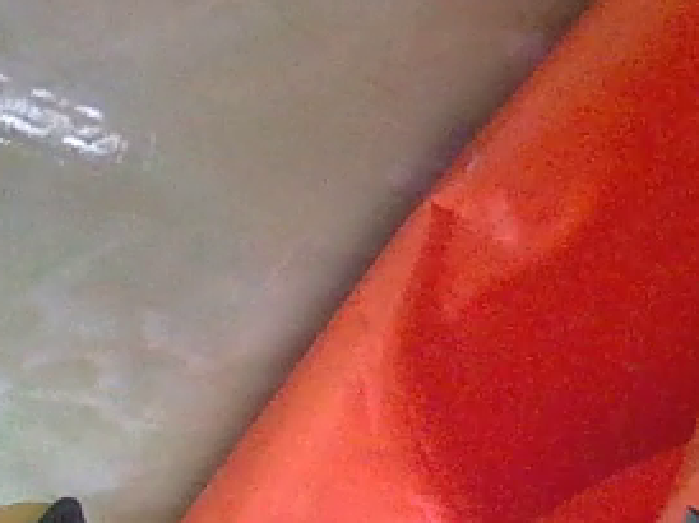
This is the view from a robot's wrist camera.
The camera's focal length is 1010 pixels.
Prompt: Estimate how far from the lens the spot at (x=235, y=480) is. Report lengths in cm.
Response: approx. 15.6 cm

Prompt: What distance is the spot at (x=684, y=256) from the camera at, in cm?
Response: approx. 14.8 cm

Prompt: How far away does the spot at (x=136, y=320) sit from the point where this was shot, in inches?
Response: approx. 5.1 in

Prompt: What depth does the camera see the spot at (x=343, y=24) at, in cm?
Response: approx. 10.8 cm

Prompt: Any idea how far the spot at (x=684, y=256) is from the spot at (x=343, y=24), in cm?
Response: approx. 6.9 cm

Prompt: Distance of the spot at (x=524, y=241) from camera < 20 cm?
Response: yes

